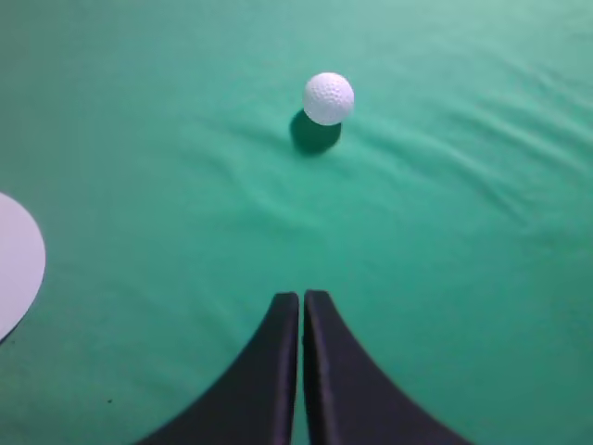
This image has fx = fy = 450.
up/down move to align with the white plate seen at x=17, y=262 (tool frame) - down: 67 mm
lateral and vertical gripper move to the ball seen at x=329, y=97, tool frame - right: 20 mm, then up: 28 mm
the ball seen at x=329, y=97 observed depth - 333 mm
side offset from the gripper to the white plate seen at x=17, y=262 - left: 184 mm
